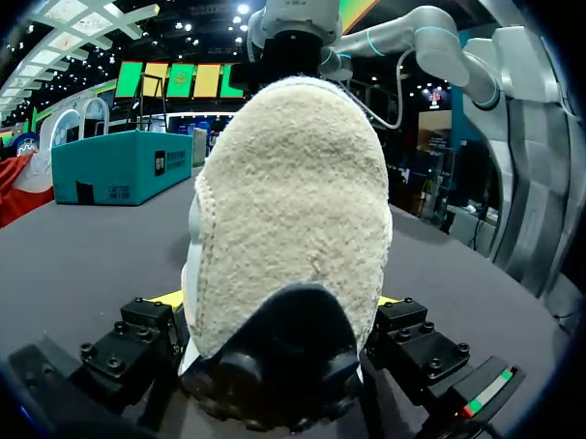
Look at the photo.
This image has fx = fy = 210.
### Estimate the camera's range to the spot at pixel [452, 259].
The estimated depth of the spot at pixel [452, 259] from the camera is 23.6 cm.

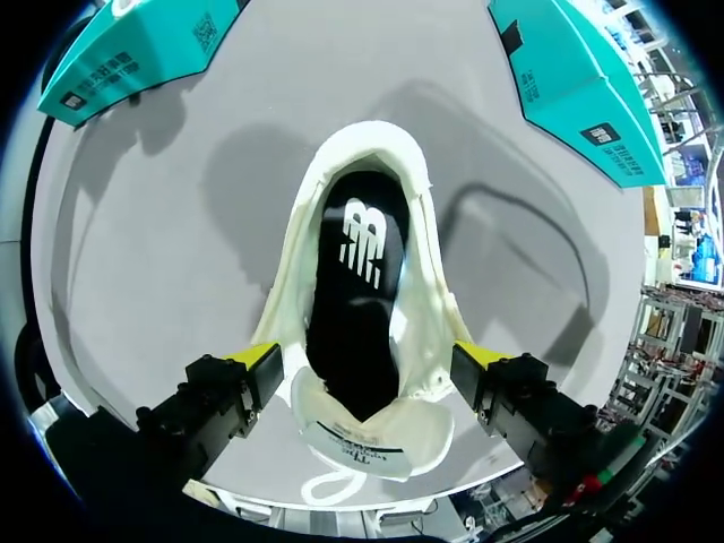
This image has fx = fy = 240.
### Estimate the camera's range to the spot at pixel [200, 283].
The estimated depth of the spot at pixel [200, 283] from the camera is 18.8 cm.

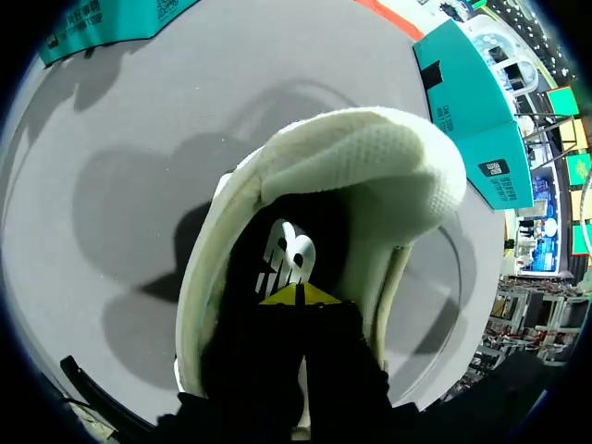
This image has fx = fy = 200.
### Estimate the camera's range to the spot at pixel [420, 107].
The estimated depth of the spot at pixel [420, 107] from the camera is 22.5 cm.

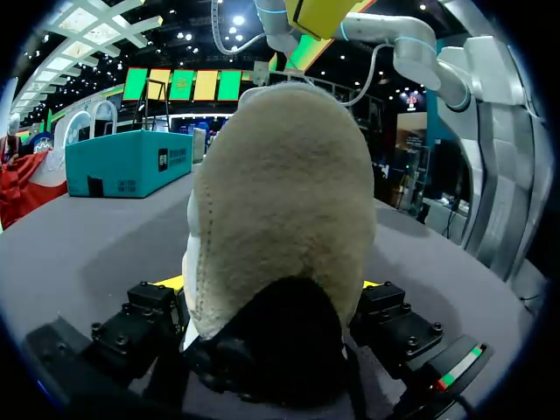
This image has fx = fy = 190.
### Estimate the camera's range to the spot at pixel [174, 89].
The estimated depth of the spot at pixel [174, 89] from the camera is 442.9 cm.

